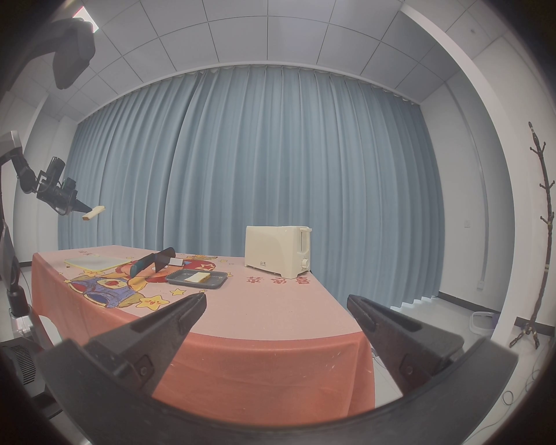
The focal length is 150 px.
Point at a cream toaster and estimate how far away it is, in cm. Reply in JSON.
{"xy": [281, 249], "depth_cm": 46.3}
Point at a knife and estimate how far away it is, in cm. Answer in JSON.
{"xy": [161, 258], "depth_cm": 41.6}
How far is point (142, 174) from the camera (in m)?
1.211
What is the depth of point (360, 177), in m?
1.319
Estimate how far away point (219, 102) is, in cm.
129.0
